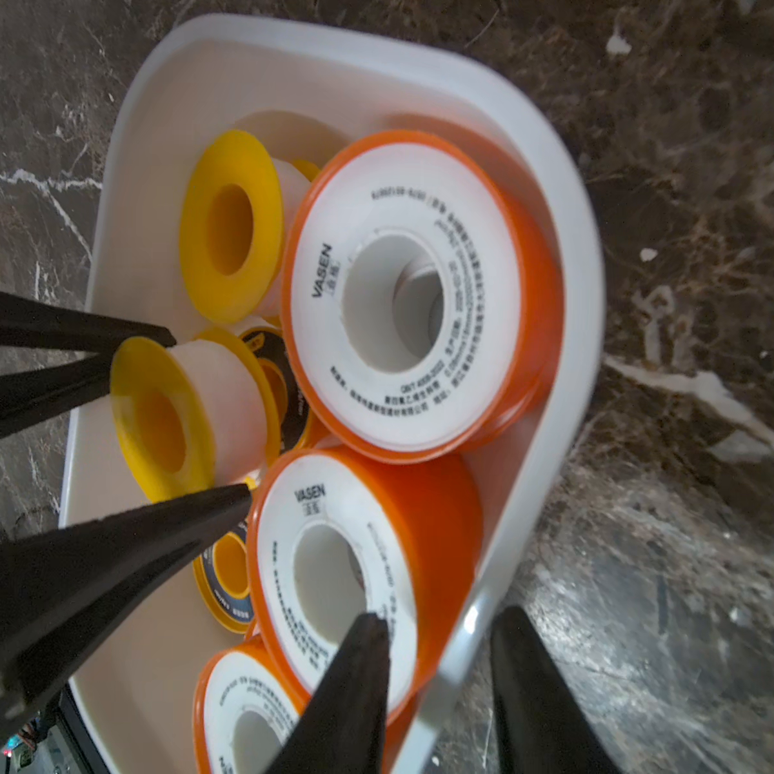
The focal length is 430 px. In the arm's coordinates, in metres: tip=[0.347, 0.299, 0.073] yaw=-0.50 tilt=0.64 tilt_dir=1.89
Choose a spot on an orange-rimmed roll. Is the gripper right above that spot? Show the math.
Orange-rimmed roll: at (378, 329)
Where the gripper would land: (441, 631)
Error right in the image ≈ -0.024 m
Error up in the image ≈ 0.063 m
Image right, in the arm's axes = (cos(yaw), sin(yaw)) = (cos(-0.50), sin(-0.50)) = (0.878, -0.479)
Image up, in the arm's axes = (-sin(yaw), cos(yaw)) = (0.479, 0.878)
Move = error right × image right + error up × image up = -0.024 × (0.878, -0.479) + 0.063 × (0.479, 0.878) = (0.009, 0.067) m
New position = tip + move = (0.347, 0.299) + (0.009, 0.067) = (0.356, 0.366) m
Length of the move = √(0.009² + 0.067²) = 0.068 m
Lined up (within 0.02 m)? 0.068 ≥ 0.02, so no
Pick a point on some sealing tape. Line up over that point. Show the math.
Sealing tape: at (245, 189)
Where the gripper would land: (441, 631)
Error right in the image ≈ -0.075 m
Error up in the image ≈ 0.105 m
Image right, in the arm's axes = (cos(yaw), sin(yaw)) = (cos(-0.50), sin(-0.50)) = (0.878, -0.479)
Image up, in the arm's axes = (-sin(yaw), cos(yaw)) = (0.479, 0.878)
Move = error right × image right + error up × image up = -0.075 × (0.878, -0.479) + 0.105 × (0.479, 0.878) = (-0.016, 0.128) m
New position = tip + move = (0.347, 0.299) + (-0.016, 0.128) = (0.331, 0.427) m
Length of the move = √((-0.016)² + 0.128²) = 0.129 m
Lined up before the move (within 0.02 m)? 0.129 ≥ 0.02, so no
